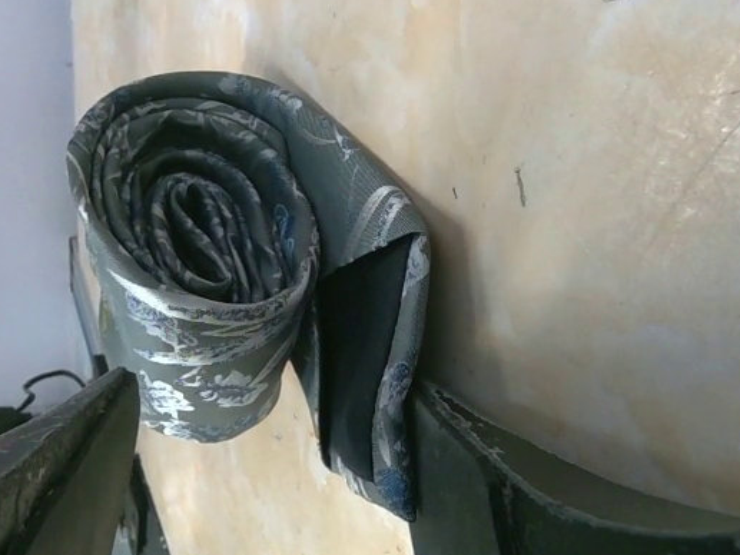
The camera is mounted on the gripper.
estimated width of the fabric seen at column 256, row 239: 7.7 centimeters.
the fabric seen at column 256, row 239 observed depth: 16.9 centimeters.
